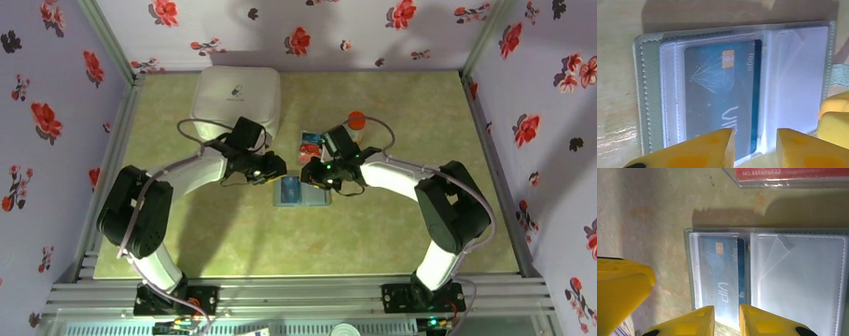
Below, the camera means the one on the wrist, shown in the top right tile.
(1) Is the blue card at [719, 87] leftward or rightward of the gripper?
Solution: left
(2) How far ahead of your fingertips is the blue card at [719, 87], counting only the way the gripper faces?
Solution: roughly 4.8 cm
